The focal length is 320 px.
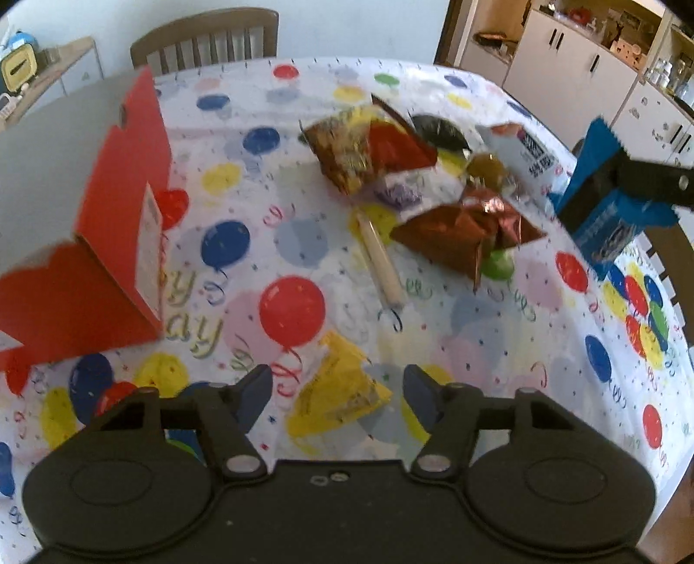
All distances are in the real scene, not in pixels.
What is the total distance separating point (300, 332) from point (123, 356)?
0.403 ft

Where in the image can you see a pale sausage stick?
(382,264)

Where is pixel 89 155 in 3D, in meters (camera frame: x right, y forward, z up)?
(-0.134, 0.121, 0.075)

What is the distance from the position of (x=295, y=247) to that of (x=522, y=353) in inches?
7.27

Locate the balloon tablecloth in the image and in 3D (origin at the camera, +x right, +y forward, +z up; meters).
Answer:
(477, 329), at (0.097, 0.214, -0.025)

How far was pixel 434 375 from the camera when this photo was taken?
0.194 meters

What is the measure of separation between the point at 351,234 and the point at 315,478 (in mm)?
204

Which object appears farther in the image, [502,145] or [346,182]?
[502,145]

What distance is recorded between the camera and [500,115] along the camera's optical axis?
0.409 metres

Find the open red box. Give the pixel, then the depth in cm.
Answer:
(126, 182), 15.5 cm

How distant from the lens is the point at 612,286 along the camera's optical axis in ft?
0.838

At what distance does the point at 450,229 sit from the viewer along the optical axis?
215 mm

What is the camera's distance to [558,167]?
275mm

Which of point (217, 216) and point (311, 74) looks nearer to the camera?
point (217, 216)

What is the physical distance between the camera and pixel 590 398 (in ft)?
0.630

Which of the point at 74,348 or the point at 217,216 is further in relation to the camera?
the point at 217,216

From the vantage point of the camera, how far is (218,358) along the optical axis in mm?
186

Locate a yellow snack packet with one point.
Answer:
(336,397)

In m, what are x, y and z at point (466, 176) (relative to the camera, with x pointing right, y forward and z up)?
(0.127, 0.296, 0.121)

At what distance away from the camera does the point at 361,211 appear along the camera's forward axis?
0.842ft

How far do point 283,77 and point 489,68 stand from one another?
8.526 feet

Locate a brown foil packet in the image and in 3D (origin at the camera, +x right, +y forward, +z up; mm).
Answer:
(459, 230), at (82, 210, 45)
